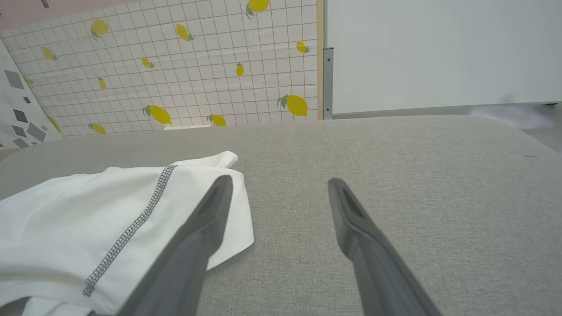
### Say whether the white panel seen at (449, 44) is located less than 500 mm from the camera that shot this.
No.

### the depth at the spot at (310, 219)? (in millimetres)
255 mm.

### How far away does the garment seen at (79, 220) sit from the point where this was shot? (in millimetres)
199 mm.

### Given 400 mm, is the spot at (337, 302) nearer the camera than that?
Yes.

